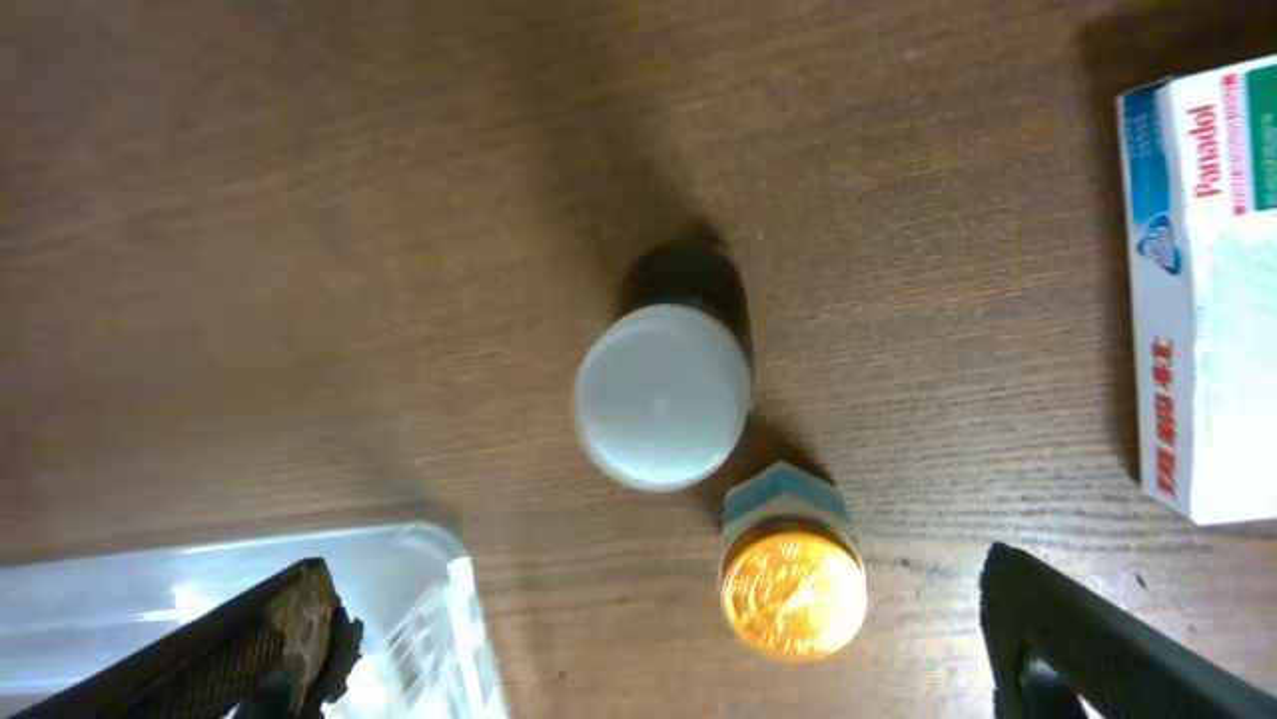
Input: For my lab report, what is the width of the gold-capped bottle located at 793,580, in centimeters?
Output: ~4 cm
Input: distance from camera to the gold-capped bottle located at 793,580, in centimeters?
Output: ~18 cm
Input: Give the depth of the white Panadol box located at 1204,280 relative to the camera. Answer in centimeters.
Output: ~17 cm
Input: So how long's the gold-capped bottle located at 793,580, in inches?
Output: ~2 in
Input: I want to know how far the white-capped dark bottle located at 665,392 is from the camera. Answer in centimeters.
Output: ~11 cm
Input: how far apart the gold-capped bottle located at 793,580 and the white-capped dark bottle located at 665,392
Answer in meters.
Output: ~0.09 m
